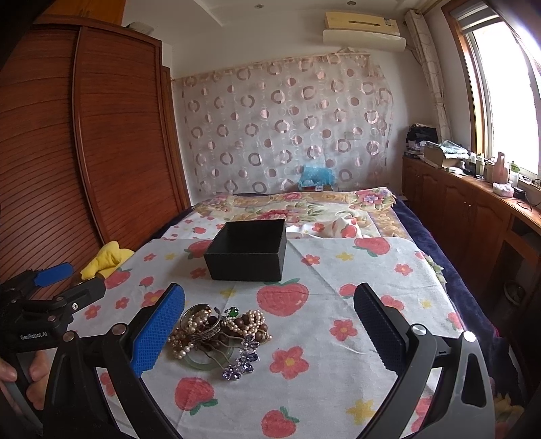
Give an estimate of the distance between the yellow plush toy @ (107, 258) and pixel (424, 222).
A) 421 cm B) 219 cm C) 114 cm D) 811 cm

B)

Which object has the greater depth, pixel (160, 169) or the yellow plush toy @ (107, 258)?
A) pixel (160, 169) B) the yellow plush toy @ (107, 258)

A)

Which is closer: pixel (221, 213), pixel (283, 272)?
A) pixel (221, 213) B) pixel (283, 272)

B)

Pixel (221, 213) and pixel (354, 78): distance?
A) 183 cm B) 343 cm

A)

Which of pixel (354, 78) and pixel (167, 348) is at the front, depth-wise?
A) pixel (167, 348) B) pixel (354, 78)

A)

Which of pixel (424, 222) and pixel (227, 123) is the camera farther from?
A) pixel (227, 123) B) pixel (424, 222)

A)

